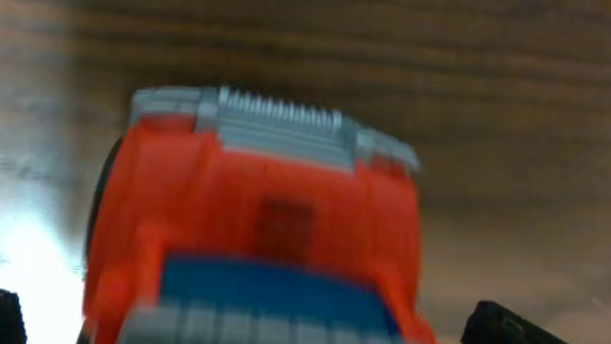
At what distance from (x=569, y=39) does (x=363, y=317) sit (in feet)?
0.31

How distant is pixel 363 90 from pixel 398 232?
0.156 feet

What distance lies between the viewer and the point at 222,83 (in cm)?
10.8

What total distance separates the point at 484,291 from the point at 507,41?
6.5 centimetres

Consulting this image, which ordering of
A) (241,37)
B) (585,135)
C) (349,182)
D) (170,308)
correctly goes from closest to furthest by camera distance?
(170,308) < (349,182) < (241,37) < (585,135)

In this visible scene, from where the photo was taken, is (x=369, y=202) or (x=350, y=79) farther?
(x=350, y=79)

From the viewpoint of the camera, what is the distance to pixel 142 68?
104 millimetres

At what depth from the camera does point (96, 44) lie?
0.10m

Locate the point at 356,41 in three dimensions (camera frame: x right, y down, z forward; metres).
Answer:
(0.011, -0.030, 0.112)

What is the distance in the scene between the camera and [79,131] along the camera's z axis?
0.342 feet

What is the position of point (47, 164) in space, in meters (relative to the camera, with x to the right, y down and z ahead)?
(-0.061, -0.002, 0.105)

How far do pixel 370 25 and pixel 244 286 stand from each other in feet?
0.24

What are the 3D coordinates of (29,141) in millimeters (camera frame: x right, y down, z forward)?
(-65, -7, 103)

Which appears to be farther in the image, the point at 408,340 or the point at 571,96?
the point at 571,96

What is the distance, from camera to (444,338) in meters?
0.14

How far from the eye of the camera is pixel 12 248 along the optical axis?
10.8cm

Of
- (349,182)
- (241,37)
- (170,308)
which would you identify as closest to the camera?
(170,308)

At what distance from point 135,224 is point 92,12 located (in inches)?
2.25

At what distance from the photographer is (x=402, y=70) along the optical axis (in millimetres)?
115

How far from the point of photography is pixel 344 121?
114mm

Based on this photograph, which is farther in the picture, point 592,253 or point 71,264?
point 592,253

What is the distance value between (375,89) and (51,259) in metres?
0.09

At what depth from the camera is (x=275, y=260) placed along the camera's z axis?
6.8 centimetres
